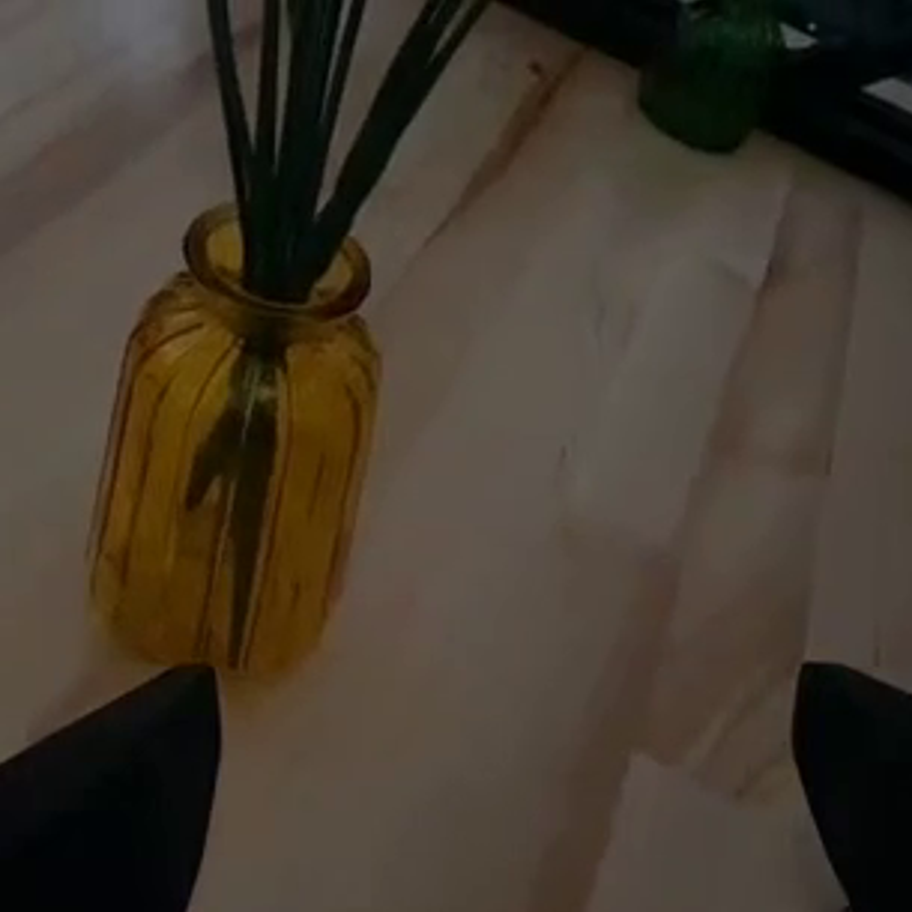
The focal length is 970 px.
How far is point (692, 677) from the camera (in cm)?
29.9
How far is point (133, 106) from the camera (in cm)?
40.0
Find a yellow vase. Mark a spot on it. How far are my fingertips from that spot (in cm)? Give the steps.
Where the fingertips would meet: pixel (514, 713), depth ≈ 11.0 cm
Yellow vase: pixel (249, 372), depth ≈ 19.9 cm
Ahead = object depth − fingertip depth = 19.9 − 11.0 = 8.9 cm
Right of the fingertips ≈ -4.6 cm
Down from the fingertips ≈ -5.4 cm
Total distance = √(ahead² + right² + down²) = √(8.9² + (-4.6)² + (-5.4)²) = 11.4 cm
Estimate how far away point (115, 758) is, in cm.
7.9
